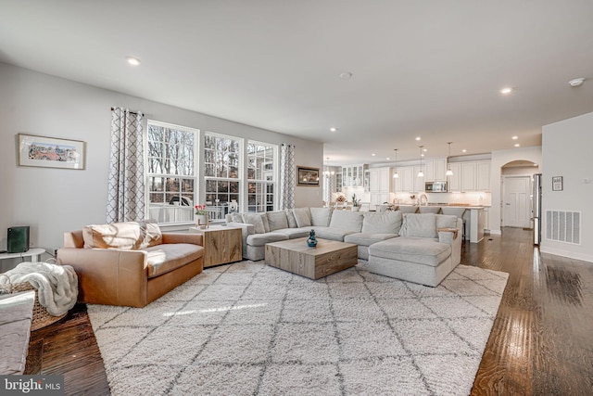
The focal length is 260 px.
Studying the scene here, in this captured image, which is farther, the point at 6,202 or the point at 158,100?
the point at 158,100

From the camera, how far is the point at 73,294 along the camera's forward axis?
248 cm

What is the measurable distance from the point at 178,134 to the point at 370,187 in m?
8.81

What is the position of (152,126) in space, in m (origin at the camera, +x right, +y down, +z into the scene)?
(-2.53, -1.25, 4.54)

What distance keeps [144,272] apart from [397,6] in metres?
3.31

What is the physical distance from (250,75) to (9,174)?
3.23 m

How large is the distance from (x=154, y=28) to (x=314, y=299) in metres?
3.10

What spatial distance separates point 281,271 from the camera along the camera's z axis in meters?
3.88

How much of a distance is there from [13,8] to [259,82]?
2.32 metres

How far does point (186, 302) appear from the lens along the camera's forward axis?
108 inches

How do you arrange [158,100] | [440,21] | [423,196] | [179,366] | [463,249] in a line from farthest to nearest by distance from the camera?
[423,196]
[463,249]
[158,100]
[440,21]
[179,366]

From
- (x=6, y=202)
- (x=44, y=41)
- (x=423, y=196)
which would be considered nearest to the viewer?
(x=44, y=41)

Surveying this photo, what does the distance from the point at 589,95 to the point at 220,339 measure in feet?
19.6

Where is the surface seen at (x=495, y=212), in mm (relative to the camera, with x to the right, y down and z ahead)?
(6388, 477, 8305)

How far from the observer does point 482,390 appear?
152cm

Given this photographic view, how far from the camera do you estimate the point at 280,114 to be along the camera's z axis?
5.00 meters

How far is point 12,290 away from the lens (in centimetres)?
209

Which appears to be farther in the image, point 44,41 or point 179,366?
point 44,41

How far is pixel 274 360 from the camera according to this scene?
1.77 m

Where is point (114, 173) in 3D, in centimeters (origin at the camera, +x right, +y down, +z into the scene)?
(-272, -36, 386)

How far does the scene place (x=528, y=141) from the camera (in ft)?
22.9

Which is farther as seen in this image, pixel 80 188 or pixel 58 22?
pixel 80 188

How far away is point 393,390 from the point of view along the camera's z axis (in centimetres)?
149
